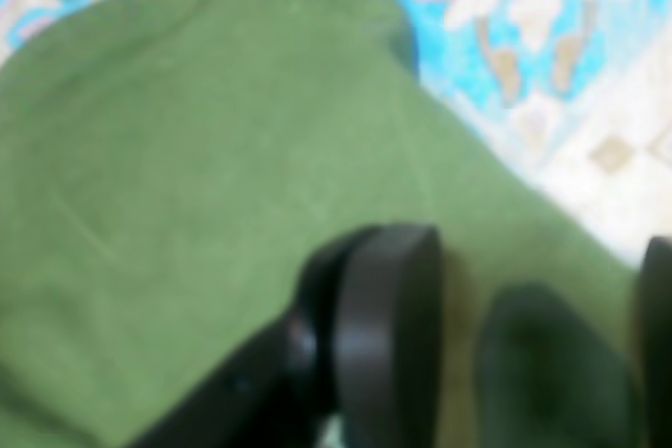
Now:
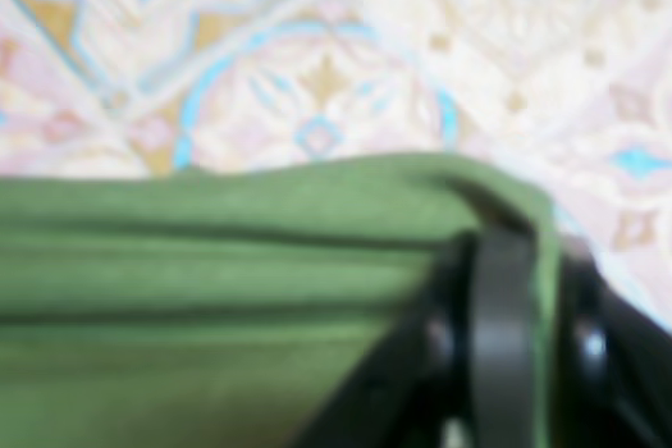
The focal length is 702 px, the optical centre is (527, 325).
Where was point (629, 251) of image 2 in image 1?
out of view
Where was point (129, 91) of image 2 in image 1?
hidden
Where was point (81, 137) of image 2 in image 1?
out of view
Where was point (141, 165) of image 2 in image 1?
out of view
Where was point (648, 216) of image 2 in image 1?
out of view
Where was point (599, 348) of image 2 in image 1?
on the gripper
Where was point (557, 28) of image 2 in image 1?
out of view
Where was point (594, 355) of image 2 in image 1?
on the gripper
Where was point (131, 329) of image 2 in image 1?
out of view
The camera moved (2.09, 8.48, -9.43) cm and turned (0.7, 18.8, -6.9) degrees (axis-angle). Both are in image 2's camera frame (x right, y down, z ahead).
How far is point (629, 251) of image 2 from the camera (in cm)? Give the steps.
Match in image 1: out of view, so can't triangulate
Depth ≈ 21.6 cm
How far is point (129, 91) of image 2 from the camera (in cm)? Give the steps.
Match in image 1: hidden, so can't triangulate
Depth ≈ 21.3 cm
